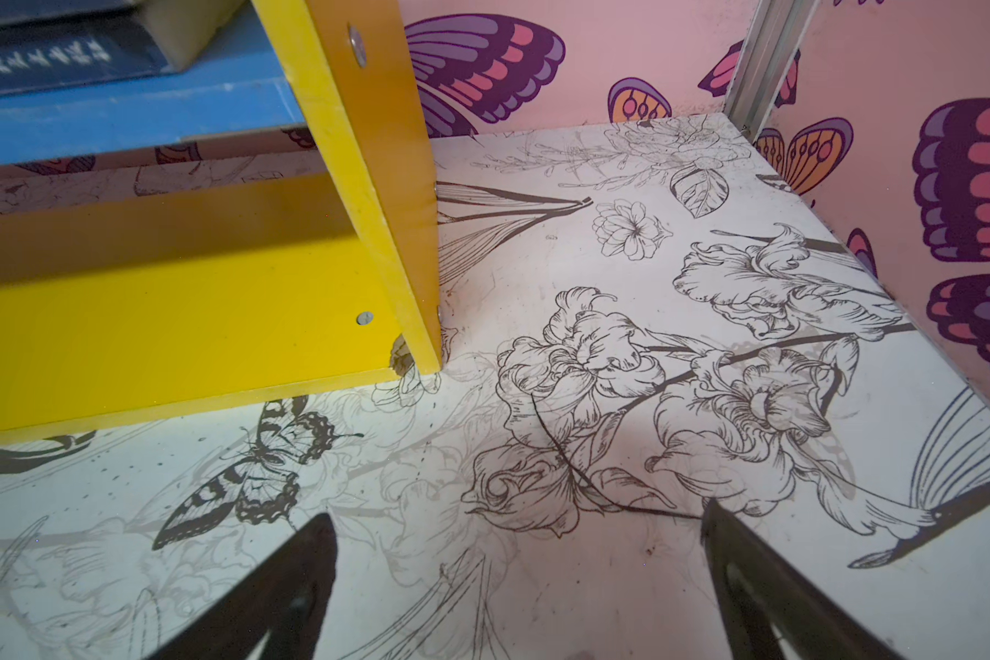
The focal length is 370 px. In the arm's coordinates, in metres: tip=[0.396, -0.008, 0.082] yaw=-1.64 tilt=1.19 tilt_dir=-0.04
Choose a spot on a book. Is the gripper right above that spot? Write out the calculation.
Book: pixel (141, 39)
Where the gripper would land: (524, 583)
Offset right in the picture ≈ -0.091 m
Offset up in the picture ≈ 0.090 m
Picture right, in the arm's axes = (cos(yaw), sin(yaw)) = (cos(-1.64), sin(-1.64)) = (-0.069, -0.998)
Picture up, in the arm's axes = (-sin(yaw), cos(yaw)) = (0.998, -0.069)
Move = offset right · picture right + offset up · picture up = -0.091 · (-0.069, -0.998) + 0.090 · (0.998, -0.069) = (0.096, 0.085) m
Goal = tip + move = (0.396, -0.008) + (0.096, 0.085) = (0.492, 0.077) m
Distance to move = √(0.096² + 0.085²) = 0.128 m
Lined up (within 0.02 m)? 0.128 ≥ 0.02, so no
